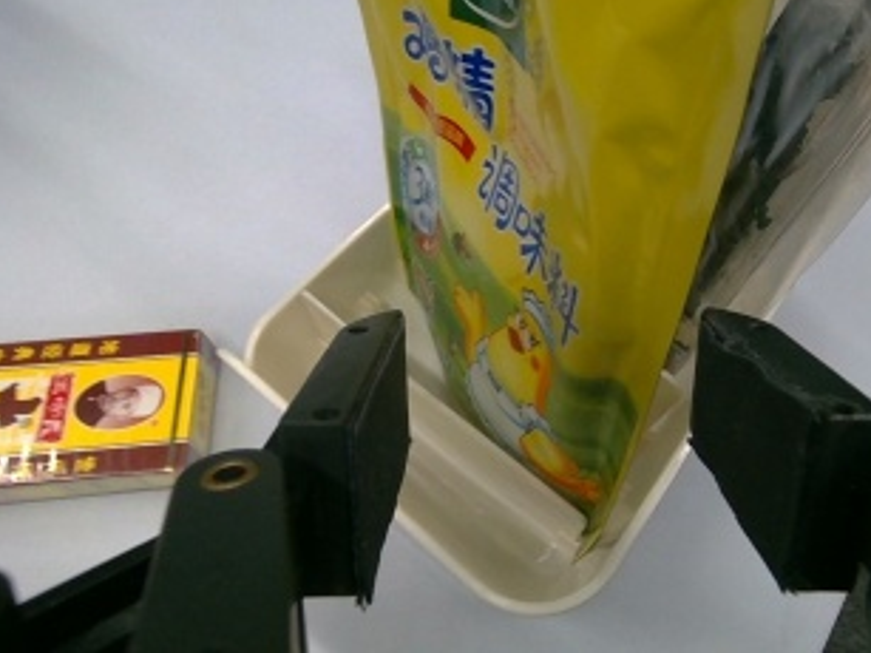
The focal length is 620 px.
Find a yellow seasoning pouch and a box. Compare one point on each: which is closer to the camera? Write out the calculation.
Yellow seasoning pouch: at (563, 78), depth ≈ 10.2 cm
Box: at (58, 418), depth ≈ 23.2 cm
Compare the depths: 10.2 < 23.2
Answer: yellow seasoning pouch
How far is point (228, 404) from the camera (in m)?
0.263
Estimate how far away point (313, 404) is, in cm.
7.6
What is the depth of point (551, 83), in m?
0.110
